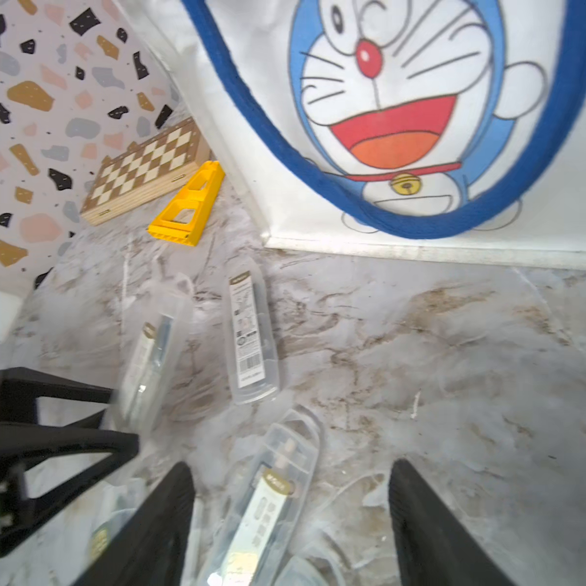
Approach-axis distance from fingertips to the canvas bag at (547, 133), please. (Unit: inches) 3.1 inches
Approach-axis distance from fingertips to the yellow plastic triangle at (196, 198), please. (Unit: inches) 15.6 inches
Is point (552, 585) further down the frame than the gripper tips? Yes
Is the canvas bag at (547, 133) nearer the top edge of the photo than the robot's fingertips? Yes
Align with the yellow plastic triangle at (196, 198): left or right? Left
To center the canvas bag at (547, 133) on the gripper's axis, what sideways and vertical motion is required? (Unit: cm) Right 9.9 centimeters and up 8.2 centimeters
